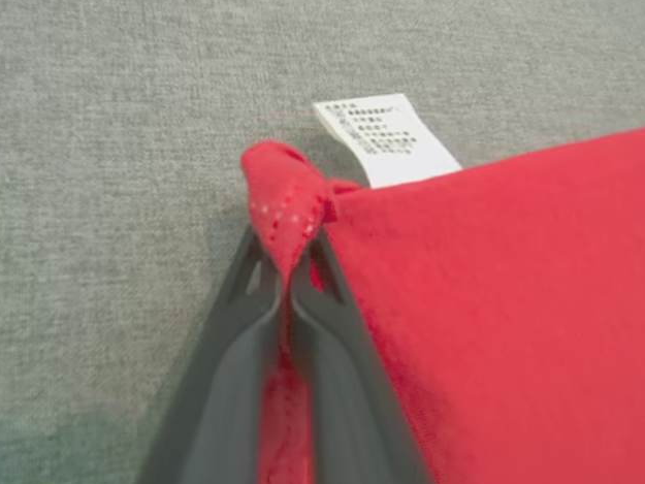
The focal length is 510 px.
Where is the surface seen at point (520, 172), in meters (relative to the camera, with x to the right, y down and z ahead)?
(0.059, -0.021, 0.156)

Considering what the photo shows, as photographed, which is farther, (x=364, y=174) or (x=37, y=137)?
(x=364, y=174)

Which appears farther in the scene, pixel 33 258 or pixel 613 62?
pixel 613 62

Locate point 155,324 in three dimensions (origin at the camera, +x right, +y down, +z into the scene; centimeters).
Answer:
(-3.5, 1.7, 10.5)

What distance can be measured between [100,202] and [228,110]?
0.041 m

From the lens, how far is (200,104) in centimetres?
12.7

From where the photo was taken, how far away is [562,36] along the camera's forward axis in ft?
0.634

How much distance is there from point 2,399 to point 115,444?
0.89 inches

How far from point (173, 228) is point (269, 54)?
0.199ft

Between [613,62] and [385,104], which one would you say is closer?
[385,104]

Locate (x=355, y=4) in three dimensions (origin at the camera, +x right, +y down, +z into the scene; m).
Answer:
(0.011, -0.077, 0.161)

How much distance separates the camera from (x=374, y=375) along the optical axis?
0.072 m

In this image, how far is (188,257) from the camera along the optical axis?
0.369 feet

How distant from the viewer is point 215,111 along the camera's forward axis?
0.128 m

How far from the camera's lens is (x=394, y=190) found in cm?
13.5

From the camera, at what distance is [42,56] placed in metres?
0.115

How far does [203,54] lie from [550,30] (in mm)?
135

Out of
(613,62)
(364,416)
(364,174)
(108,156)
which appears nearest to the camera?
(364,416)

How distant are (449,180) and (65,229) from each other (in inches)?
3.91

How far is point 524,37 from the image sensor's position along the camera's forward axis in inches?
7.28

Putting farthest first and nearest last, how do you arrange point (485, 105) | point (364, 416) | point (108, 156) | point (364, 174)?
point (485, 105) > point (364, 174) > point (108, 156) > point (364, 416)

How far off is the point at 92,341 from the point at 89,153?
4.3 cm

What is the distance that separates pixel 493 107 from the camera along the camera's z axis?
0.165m
